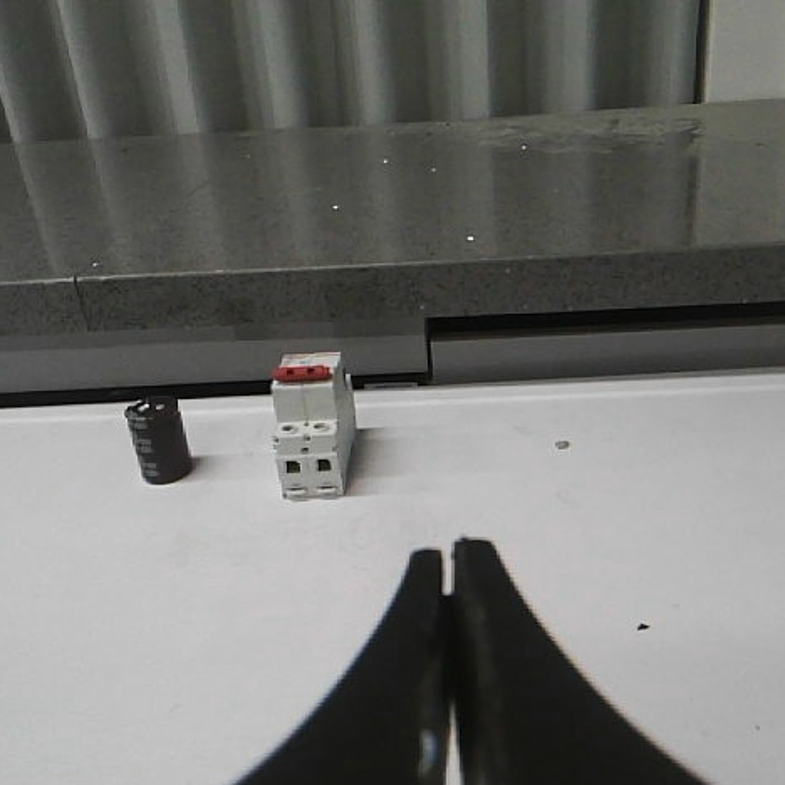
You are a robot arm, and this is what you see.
**So how long's the black cylinder? A rough figure will do.**
~5 centimeters

**How much distance separates the camera from the black cylinder? A rough figure will do.**
~48 centimeters

